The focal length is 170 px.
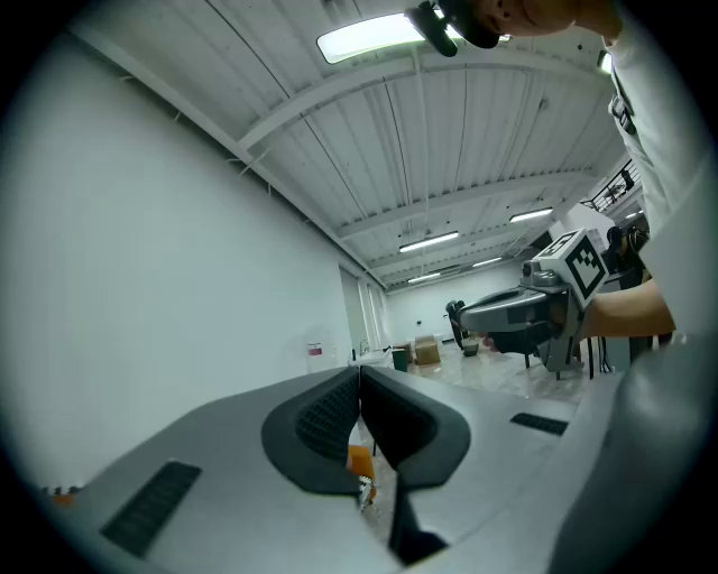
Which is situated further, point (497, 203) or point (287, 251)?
point (497, 203)

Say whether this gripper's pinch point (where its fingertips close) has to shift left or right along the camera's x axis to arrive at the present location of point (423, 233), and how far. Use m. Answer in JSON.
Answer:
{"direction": "right", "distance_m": 1.550}

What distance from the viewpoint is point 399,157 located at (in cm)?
180.8

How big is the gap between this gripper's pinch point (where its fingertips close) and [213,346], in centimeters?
122.9

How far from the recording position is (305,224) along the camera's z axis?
244.2 cm

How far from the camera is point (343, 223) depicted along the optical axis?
2972 mm

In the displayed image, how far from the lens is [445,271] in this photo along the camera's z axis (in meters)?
5.594

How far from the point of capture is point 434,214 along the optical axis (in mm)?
3170

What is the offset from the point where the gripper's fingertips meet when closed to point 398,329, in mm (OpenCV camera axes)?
(1481, 1621, 6109)

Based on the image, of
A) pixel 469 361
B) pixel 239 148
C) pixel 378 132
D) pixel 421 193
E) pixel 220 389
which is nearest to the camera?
pixel 220 389

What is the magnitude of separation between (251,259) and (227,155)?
3.645 ft

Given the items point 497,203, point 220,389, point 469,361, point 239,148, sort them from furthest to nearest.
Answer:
point 469,361, point 497,203, point 239,148, point 220,389

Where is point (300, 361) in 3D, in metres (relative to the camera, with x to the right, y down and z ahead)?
(-0.591, 0.765, 1.557)

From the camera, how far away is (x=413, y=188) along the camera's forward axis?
94.27 inches

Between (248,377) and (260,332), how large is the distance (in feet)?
1.199

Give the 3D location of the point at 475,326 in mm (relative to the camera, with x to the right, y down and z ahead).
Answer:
(140, 51, 180)

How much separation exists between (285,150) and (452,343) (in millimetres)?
7889

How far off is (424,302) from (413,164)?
506.6cm

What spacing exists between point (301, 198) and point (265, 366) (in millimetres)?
1888

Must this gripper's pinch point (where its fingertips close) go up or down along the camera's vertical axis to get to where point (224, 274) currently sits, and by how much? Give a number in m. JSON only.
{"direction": "up", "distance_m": 0.133}

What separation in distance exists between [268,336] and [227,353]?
1.316 feet

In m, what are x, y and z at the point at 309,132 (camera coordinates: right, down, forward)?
(-0.504, -1.528, 1.325)

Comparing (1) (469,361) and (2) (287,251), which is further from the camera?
(1) (469,361)

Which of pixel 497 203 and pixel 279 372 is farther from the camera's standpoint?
pixel 497 203

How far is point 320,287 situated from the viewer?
237.4cm

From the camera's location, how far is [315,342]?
1.565m

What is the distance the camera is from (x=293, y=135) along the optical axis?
1.302 meters
